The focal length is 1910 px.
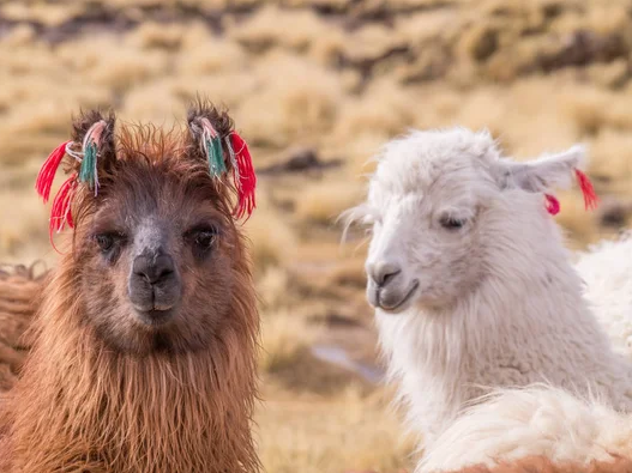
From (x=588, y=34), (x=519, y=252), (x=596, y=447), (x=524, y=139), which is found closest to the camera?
(x=596, y=447)

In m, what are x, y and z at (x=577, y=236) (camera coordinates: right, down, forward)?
(2.62, 0.00, 19.17)

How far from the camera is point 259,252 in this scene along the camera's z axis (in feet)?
58.2

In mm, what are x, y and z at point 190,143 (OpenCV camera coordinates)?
(-372, -276, 5656)

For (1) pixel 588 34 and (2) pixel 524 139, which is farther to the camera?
(1) pixel 588 34

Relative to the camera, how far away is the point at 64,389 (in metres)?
5.45

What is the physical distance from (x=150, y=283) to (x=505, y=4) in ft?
116

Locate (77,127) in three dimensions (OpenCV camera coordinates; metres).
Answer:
(-0.68, -0.31, 5.47)

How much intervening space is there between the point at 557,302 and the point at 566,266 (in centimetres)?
22

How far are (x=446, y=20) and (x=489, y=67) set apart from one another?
12.1ft

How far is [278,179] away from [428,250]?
16.6 m

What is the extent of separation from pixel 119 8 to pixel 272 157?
92.9 ft

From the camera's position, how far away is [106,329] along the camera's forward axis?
5309 mm

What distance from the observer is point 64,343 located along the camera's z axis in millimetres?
5408

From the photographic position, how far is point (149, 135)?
5801 millimetres

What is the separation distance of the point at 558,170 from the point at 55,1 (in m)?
48.4

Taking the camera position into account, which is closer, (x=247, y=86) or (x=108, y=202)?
(x=108, y=202)

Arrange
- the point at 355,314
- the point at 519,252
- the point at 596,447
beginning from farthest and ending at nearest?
1. the point at 355,314
2. the point at 519,252
3. the point at 596,447

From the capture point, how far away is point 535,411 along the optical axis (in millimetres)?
5308

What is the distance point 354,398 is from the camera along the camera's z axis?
1214 centimetres

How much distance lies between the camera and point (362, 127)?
30.2m

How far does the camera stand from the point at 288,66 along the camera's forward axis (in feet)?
132

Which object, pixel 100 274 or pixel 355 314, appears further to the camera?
pixel 355 314
